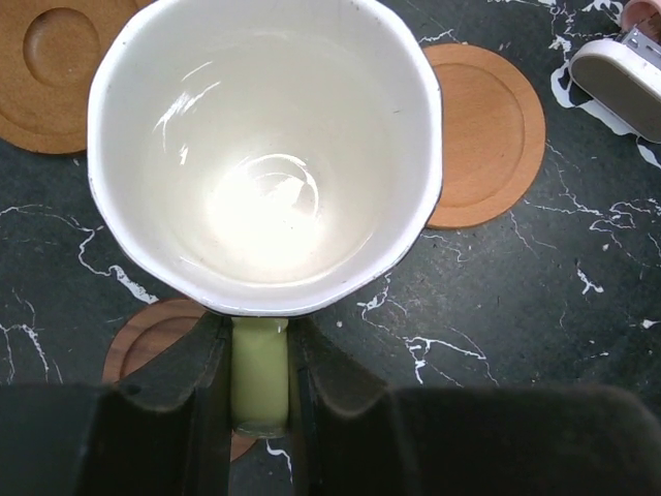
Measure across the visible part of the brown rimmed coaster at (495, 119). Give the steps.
True size ≈ 8.3 cm
Edges: (483, 49), (488, 220)
Size in pixels = √((488 − 483)² + (220 − 49)²) = 171 px
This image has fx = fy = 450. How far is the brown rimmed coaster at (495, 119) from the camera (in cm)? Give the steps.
Depth = focal length × true size ÷ size in pixels = 450 × 8.3 ÷ 171 = 21.8 cm
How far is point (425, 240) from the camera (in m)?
0.223
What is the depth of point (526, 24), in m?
0.218
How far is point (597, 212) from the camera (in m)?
0.218
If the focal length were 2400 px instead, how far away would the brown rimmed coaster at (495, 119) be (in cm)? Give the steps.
Depth = focal length × true size ÷ size in pixels = 2400 × 8.3 ÷ 171 = 116.5 cm
